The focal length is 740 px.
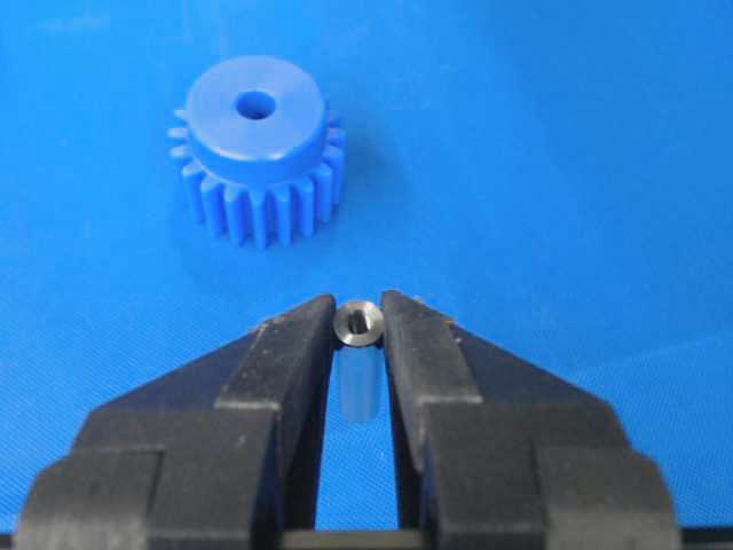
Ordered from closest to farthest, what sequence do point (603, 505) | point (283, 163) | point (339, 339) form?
point (603, 505) → point (339, 339) → point (283, 163)

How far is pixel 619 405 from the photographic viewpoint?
0.838 feet

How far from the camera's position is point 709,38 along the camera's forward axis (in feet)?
1.18

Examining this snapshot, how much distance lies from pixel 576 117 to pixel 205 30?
170 millimetres

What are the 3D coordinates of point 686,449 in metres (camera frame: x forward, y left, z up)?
(0.248, -0.109, -0.055)

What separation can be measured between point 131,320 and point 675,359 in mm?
193

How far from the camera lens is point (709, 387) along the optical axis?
0.26 m

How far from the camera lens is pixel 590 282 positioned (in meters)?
0.28

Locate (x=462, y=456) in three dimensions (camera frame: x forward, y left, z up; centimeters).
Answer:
(7.8, -1.0, -1.8)

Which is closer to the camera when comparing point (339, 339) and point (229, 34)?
point (339, 339)

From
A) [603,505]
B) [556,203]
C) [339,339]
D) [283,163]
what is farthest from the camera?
[556,203]

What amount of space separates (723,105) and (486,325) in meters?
0.17

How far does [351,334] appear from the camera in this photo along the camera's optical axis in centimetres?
15.8

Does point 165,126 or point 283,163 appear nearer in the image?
point 283,163

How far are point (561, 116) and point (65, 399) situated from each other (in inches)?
9.07

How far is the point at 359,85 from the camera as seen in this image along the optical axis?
326 mm

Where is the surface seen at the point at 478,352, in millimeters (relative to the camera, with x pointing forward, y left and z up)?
(108, -17, -10)

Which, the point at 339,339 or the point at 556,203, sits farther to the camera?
the point at 556,203

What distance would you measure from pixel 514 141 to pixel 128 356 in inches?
7.05

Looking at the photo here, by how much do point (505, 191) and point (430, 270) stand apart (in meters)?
0.05

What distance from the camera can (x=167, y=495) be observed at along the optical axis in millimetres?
71

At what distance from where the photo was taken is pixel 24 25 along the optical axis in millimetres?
330

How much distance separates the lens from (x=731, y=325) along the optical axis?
0.28m
